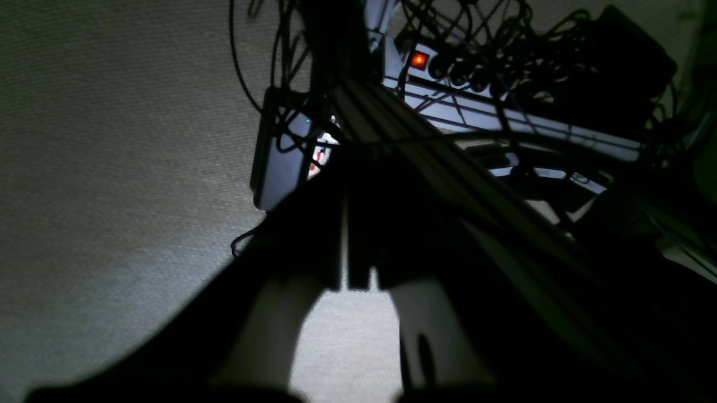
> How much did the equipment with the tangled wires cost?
The photo doesn't show what it cost, so I can't tell.
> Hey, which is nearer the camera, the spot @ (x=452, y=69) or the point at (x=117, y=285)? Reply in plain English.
The spot @ (x=452, y=69) is closer to the camera.
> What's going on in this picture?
It's a dim view of dark gripper parts in front of a greyish surface, with tangled black cables and electronic equipment, including a lit red light, toward the top.
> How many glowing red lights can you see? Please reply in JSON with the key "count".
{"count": 1}
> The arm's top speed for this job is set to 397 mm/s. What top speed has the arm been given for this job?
397 mm/s
